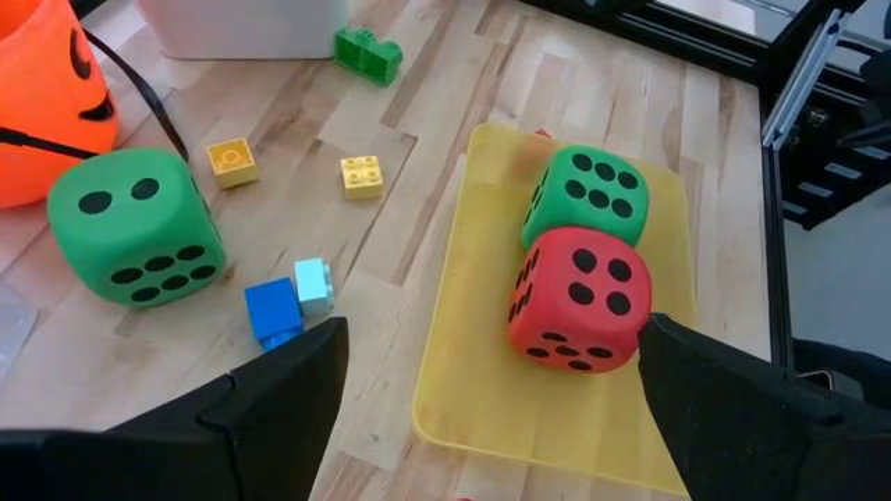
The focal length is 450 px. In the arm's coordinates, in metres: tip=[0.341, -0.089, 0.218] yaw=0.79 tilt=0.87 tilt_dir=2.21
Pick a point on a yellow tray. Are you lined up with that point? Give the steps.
Yellow tray: pixel (460, 376)
Spot straight below the gripper: (408, 443)
Error right in the image ≈ 0.037 m
Error up in the image ≈ 0.048 m
Image right, in the arm's axes = (cos(yaw), sin(yaw)) = (cos(0.79), sin(0.79)) = (0.704, 0.710)
Image up, in the arm's axes = (-sin(yaw), cos(yaw)) = (-0.710, 0.704)
Move = error right × image right + error up × image up = 0.037 × (0.704, 0.710) + 0.048 × (-0.710, 0.704) = (-0.008, 0.060) m
Goal = tip + move = (0.341, -0.089) + (-0.008, 0.060) = (0.333, -0.029) m
Distance to move = √((-0.008)² + 0.060²) = 0.061 m
Lined up (within 0.02 m)? 0.061 ≥ 0.02, so no
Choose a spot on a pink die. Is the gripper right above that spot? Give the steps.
Pink die: pixel (578, 298)
Spot straight below the gripper: (408, 443)
Error right in the image ≈ 0.099 m
Error up in the image ≈ 0.080 m
Image right, in the arm's axes = (cos(yaw), sin(yaw)) = (cos(0.79), sin(0.79)) = (0.704, 0.710)
Image up, in the arm's axes = (-sin(yaw), cos(yaw)) = (-0.710, 0.704)
Move = error right × image right + error up × image up = 0.099 × (0.704, 0.710) + 0.080 × (-0.710, 0.704) = (0.013, 0.127) m
Goal = tip + move = (0.341, -0.089) + (0.013, 0.127) = (0.354, 0.038) m
Distance to move = √(0.013² + 0.127²) = 0.128 m
Lined up (within 0.02 m)? 0.128 ≥ 0.02, so no
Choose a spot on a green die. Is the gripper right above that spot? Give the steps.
Green die: pixel (588, 198)
Spot straight below the gripper: (408, 443)
Error right in the image ≈ 0.118 m
Error up in the image ≈ 0.161 m
Image right, in the arm's axes = (cos(yaw), sin(yaw)) = (cos(0.79), sin(0.79)) = (0.704, 0.710)
Image up, in the arm's axes = (-sin(yaw), cos(yaw)) = (-0.710, 0.704)
Move = error right × image right + error up × image up = 0.118 × (0.704, 0.710) + 0.161 × (-0.710, 0.704) = (-0.031, 0.197) m
Goal = tip + move = (0.341, -0.089) + (-0.031, 0.197) = (0.310, 0.108) m
Distance to move = √((-0.031)² + 0.197²) = 0.199 m
Lined up (within 0.02 m)? 0.199 ≥ 0.02, so no
